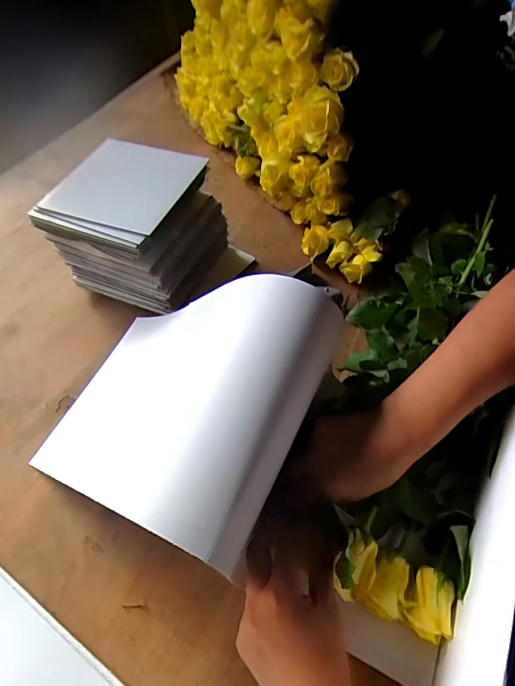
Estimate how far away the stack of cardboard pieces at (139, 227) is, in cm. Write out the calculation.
Opposite edges: (74, 280), (207, 158)
Physical size ≈ 24.4 cm
Apparent size = √((207 − 74)² + (280 − 158)²) = 180 px
Focal length ≈ 410 px
Depth = focal length × physical size ÷ apparent size = 410 × 24.4 ÷ 180 = 55.6 cm
